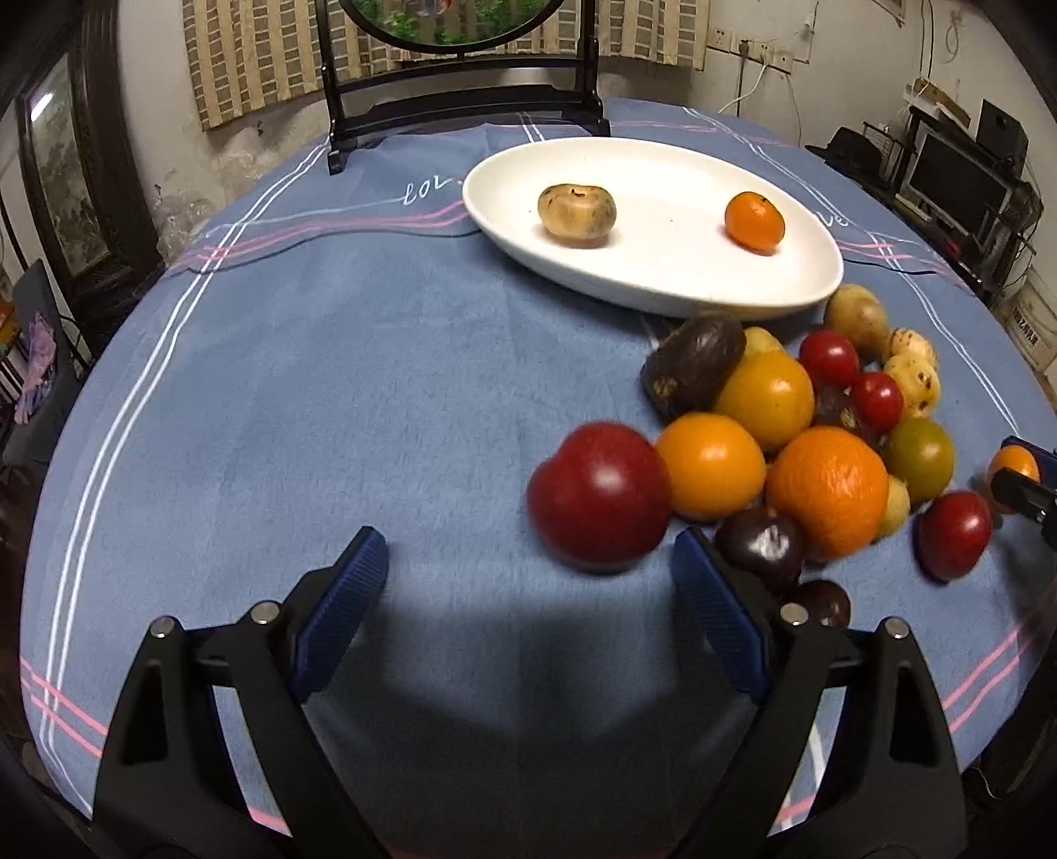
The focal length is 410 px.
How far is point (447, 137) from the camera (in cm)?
38.1
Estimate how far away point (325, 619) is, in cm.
7.2
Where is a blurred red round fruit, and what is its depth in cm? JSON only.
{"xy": [600, 496], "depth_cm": 9.8}
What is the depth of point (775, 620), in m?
0.066
